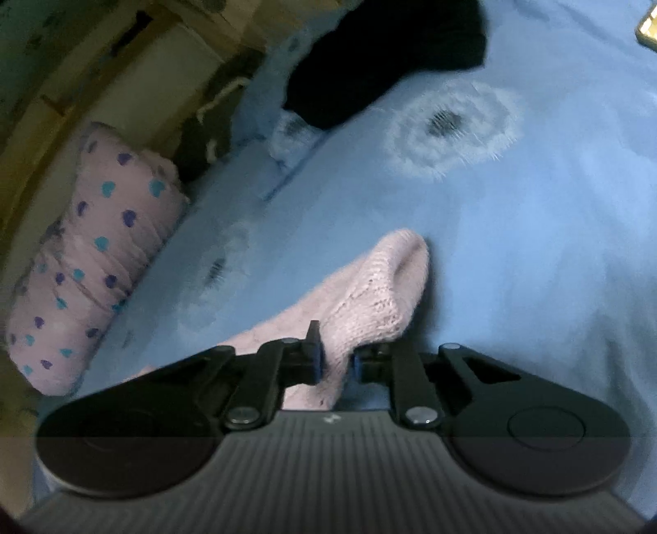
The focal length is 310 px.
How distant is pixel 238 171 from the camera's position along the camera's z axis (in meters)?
0.617

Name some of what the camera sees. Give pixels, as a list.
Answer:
- sleeve cuff (381, 296)

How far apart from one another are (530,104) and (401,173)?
124 mm

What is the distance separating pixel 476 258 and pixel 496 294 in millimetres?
26

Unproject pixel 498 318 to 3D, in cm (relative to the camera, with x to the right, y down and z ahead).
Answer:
(7.7, 2.9, 12.5)

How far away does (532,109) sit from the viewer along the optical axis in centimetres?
17.7

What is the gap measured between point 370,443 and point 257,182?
47.0 cm

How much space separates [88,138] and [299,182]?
0.794 m

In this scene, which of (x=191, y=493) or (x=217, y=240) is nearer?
(x=191, y=493)

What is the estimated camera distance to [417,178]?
0.716 ft

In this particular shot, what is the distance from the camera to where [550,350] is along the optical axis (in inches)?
3.94

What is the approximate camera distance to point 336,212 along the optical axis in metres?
0.257

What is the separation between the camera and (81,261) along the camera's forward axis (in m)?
0.597

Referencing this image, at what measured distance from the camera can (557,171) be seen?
0.141m

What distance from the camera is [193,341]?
0.980 ft

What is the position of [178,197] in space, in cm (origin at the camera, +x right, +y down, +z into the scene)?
(-41.6, -15.5, 73.2)

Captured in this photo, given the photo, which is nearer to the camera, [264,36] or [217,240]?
[217,240]

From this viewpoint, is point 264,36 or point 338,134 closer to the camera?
point 338,134
